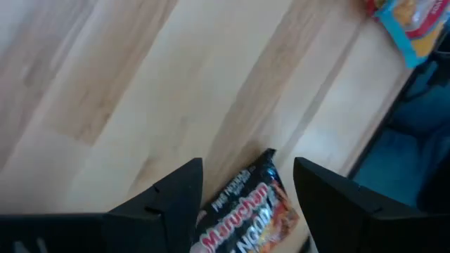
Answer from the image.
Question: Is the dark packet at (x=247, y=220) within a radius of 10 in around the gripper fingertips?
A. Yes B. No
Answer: A. Yes

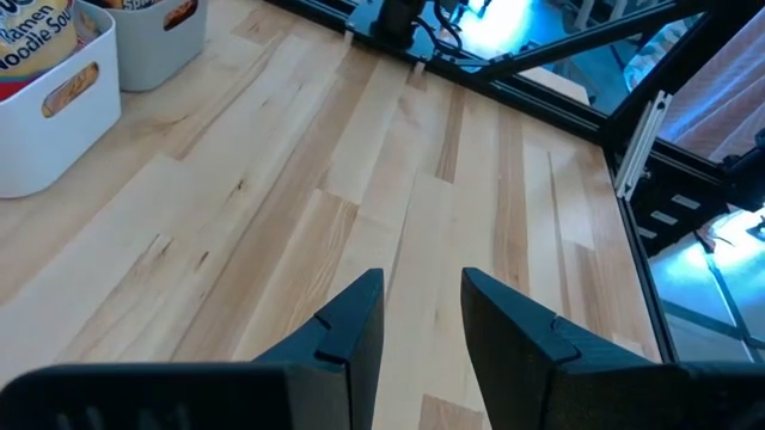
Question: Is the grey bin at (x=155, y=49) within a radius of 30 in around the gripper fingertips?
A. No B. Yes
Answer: B. Yes

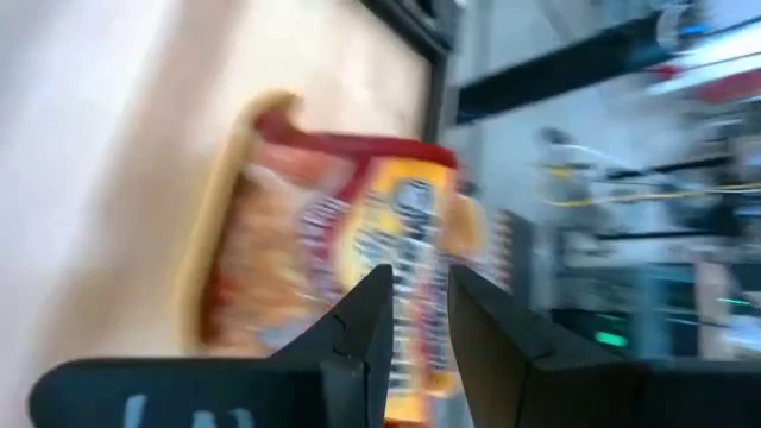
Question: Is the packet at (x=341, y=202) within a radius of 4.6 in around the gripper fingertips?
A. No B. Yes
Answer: B. Yes

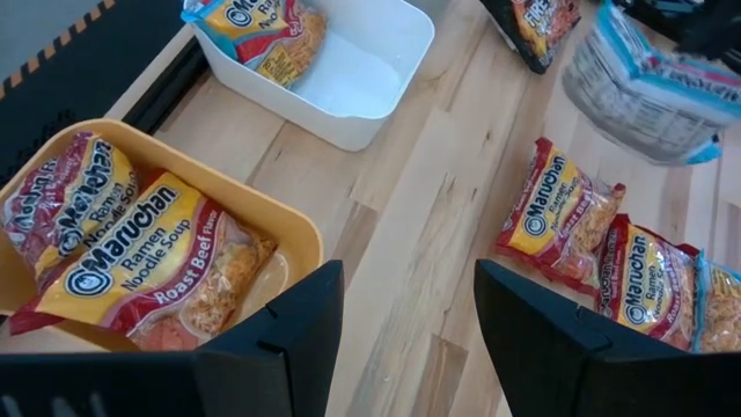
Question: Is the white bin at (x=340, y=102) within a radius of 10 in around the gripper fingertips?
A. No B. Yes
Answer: A. No

